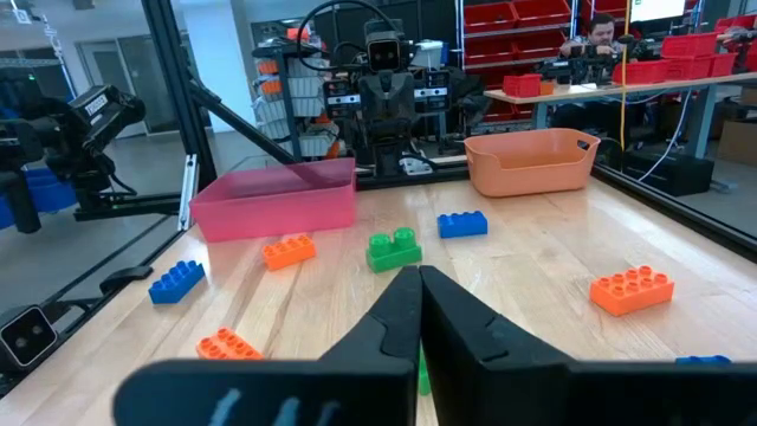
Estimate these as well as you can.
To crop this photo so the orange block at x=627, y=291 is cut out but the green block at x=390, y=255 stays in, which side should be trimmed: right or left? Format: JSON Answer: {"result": "right"}
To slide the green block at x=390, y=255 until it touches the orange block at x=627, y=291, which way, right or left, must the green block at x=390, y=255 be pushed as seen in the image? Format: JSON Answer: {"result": "right"}
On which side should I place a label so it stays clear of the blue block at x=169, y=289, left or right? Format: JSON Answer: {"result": "right"}
